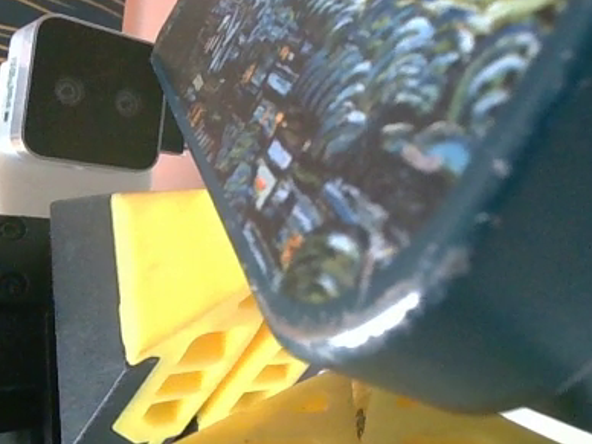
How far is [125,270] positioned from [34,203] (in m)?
0.081

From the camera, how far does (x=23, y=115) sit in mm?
172

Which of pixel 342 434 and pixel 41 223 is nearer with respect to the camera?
pixel 342 434

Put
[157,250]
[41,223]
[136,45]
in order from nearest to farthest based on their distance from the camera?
[157,250] → [41,223] → [136,45]

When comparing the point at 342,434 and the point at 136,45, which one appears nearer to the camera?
the point at 342,434

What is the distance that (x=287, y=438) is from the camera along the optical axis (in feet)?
0.240

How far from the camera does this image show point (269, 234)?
64 millimetres

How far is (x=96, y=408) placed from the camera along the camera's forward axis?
0.122 metres

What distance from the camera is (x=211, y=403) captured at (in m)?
0.139

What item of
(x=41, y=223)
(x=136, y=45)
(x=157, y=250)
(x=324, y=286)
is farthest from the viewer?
(x=136, y=45)

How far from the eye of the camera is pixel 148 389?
12.2cm

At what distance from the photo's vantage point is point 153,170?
0.648ft

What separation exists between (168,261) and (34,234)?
0.214 feet

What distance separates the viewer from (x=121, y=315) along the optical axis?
118 millimetres

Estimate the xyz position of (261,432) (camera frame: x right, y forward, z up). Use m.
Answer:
(-0.004, 0.074, -0.025)

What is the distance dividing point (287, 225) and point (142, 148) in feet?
0.465

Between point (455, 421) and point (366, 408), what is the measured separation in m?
0.011

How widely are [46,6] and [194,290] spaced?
0.708 m

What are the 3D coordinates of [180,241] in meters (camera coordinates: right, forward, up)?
(-0.022, 0.118, -0.004)

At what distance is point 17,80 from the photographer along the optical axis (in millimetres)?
175

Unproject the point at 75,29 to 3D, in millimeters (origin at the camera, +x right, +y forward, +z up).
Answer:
(-65, 181, 57)
